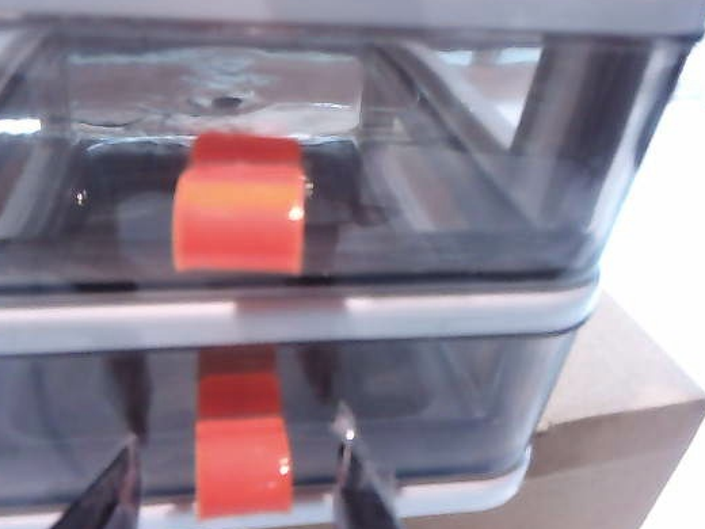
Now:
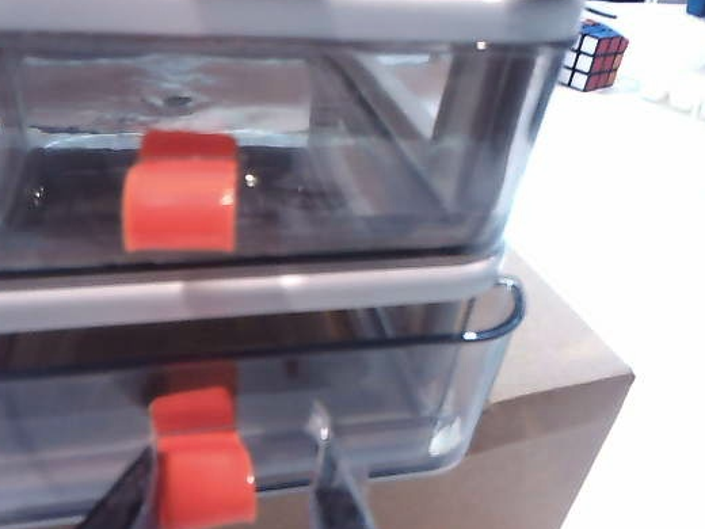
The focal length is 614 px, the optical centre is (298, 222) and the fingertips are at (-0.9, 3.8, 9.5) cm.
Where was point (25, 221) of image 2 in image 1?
[65, 229]
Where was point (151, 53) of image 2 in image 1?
[204, 44]
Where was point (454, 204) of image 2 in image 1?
[543, 222]
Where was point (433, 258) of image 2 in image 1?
[517, 283]
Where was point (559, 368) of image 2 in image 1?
[629, 391]
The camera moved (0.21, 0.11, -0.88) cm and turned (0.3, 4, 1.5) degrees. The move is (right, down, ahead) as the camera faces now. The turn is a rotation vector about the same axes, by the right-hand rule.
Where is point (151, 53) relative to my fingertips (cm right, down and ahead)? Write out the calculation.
In image 1: (204, 44)
Lens distortion: small
With the camera's turn undone = (204, 44) rotated by (-0.3, -4, -1.5) degrees = (155, 48)
Disparity in y = 48 - 53 = -5 px, too small to triangulate
Depth by eye ≈ 9.1 cm
Right of the camera = (x - centre x) · depth / focal length = (151 - 298) · 9.1 / 614 = -2.2 cm
Down from the camera = (y - centre y) · depth / focal length = (53 - 222) · 9.1 / 614 = -2.5 cm
Offset = (right, down, depth) - fingertips = (-2.2, -2.5, 9.1) - (-0.9, 3.8, 9.5) = (-1.3, -6.3, -0.4) cm
Would the fingertips close on that exact spot? no
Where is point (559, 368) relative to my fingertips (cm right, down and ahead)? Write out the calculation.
In image 1: (629, 391)
Lens distortion: small
With the camera's turn undone = (629, 391) rotated by (-0.3, -4, -1.5) degrees = (580, 381)
Disparity in x = 580 - 559 = 21 px
Pixels from centre = 580 - 298 = 282 px
Depth = (focal length · move right - pixels from centre · move ahead) / disparity = (614 · 0.21 - 282 · (-0.88)) / 21 = (128.94 - (-248.16)) / 21 = 377.1 / 21 = 18.0 cm
Right of the camera = (x - centre x) · depth / focal length = (559 - 298) · 18.0 / 614 = 7.7 cm
Down from the camera = (y - centre y) · depth / focal length = (368 - 222) · 18.0 / 614 = 4.3 cm
Offset = (right, down, depth) - fingertips = (7.7, 4.3, 18.0) - (-0.9, 3.8, 9.5) = (8.6, 0.5, 8.5) cm
Would the fingertips close on that exact spot? no
